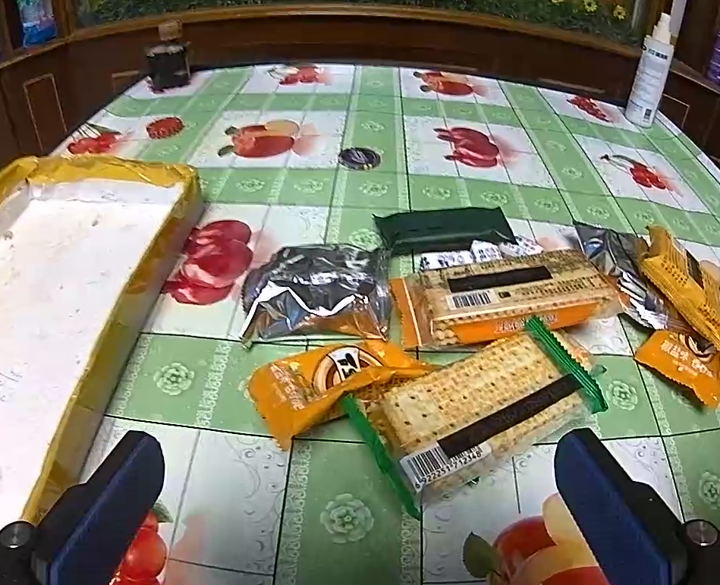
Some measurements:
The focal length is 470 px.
How far would I have to move to get from the point at [686, 23] to the point at [325, 301] in a straight line?
A) 347.6 cm
B) 242.0 cm
C) 168.5 cm
D) 499.2 cm
C)
Which is more close to camera, the point at [419, 536] or the point at [470, 334]?
A) the point at [419, 536]
B) the point at [470, 334]
A)
So how far away from us is the point at [554, 83] in this picture?
A) 57.3 cm
B) 119.6 cm
B)
What is the distance between the camera and the point at [325, 301]?
A) 24.9 cm
B) 14.8 cm
A)
distance from camera to the point at [686, 23]?
A) 211.0 cm
B) 110.2 cm
B)
Find the distance between the point at [579, 445] and the camera.
A) 17.2 cm
B) 9.4 cm
B)
